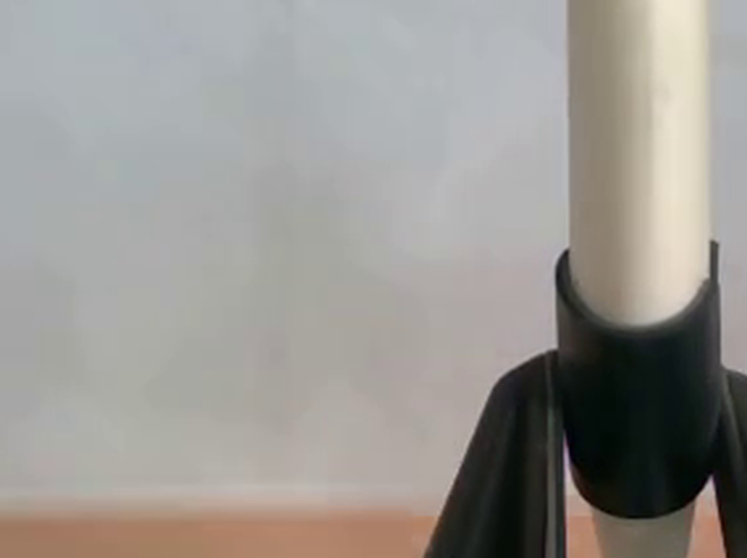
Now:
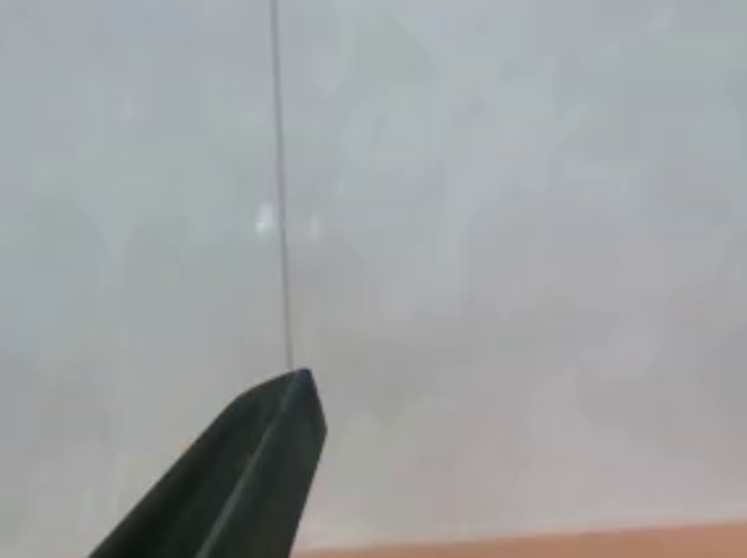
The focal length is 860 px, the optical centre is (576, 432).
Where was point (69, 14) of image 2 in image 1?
out of view
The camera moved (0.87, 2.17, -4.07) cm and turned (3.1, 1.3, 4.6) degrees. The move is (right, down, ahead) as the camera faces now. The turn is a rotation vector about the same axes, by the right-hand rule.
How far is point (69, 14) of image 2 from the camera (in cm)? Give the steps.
Same point in image 1: out of view, so can't triangulate
Depth by eye ~ 51.7 cm
